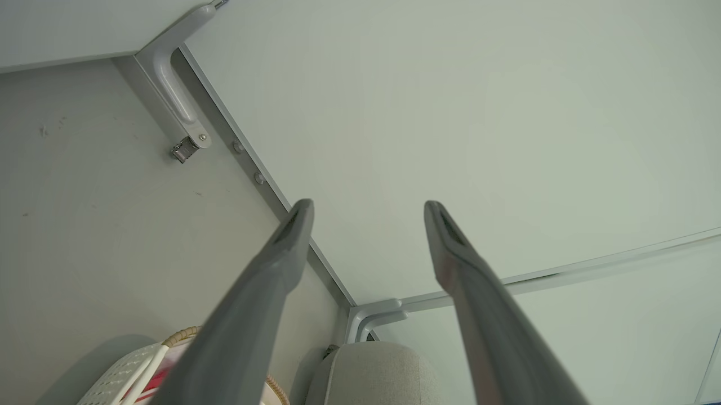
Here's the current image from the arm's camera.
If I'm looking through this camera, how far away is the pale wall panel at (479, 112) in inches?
21

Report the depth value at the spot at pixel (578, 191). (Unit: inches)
23

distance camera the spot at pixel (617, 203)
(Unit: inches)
23

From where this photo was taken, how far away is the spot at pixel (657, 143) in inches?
20

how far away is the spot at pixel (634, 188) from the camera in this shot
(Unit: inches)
22

